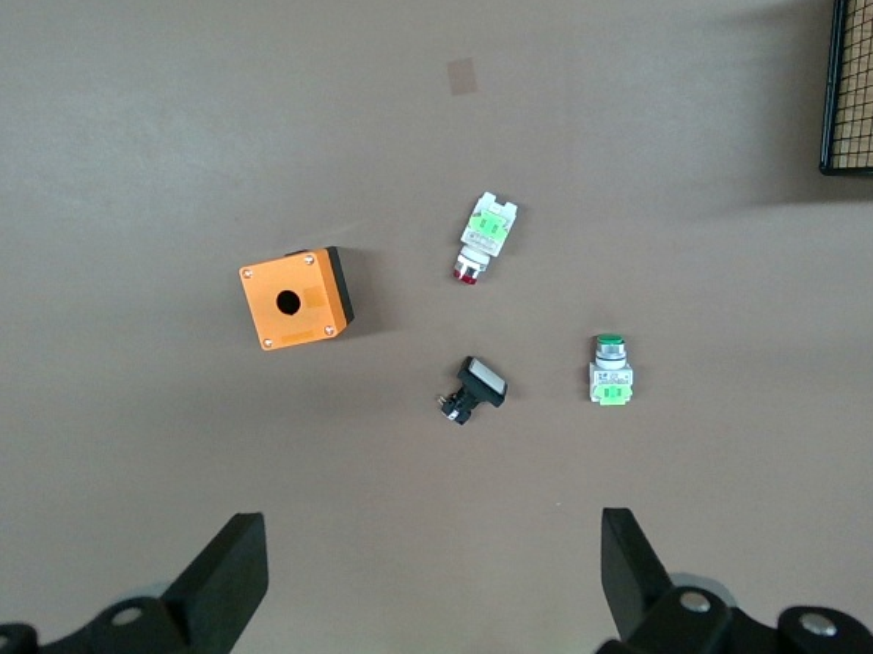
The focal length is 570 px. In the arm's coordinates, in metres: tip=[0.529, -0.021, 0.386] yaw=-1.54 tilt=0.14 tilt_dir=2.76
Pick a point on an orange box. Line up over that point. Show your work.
Orange box: pixel (298, 294)
Where the gripper would land: (486, 283)
Gap right in the picture ≈ -0.160 m
Gap up in the picture ≈ 0.005 m
Picture right, in the arm's axes = (cos(yaw), sin(yaw)) = (cos(-1.54), sin(-1.54)) = (0.031, -1.000)
Picture up, in the arm's axes = (-sin(yaw), cos(yaw)) = (1.000, 0.031)
Move = gap right × picture right + gap up × picture up = -0.160 × (0.031, -1.000) + 0.005 × (1.000, 0.031) = (0.000, 0.160) m
New position = tip + move = (0.529, -0.021) + (0.000, 0.160) = (0.529, 0.139) m
Distance to move = √(0.000² + 0.160²) = 0.160 m
Lined up before moving (within 0.02 m)? 0.160 ≥ 0.02, so no
